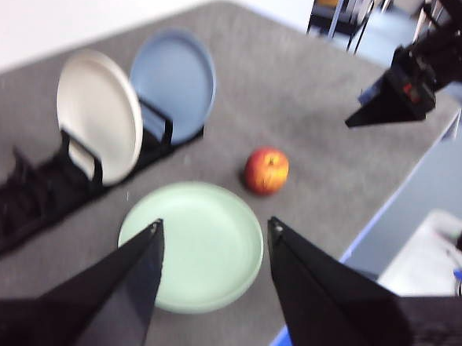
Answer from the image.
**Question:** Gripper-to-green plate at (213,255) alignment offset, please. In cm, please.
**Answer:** Left by 0.4 centimetres, down by 23.4 centimetres

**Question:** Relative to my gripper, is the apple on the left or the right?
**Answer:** Right

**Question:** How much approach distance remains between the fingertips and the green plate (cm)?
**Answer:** 30.9 centimetres

